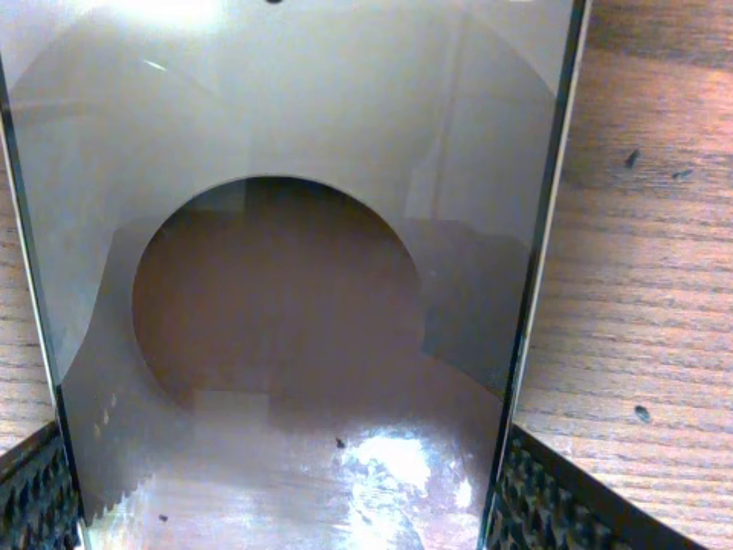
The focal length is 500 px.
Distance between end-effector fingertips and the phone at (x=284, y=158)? 0.055 meters in a straight line.
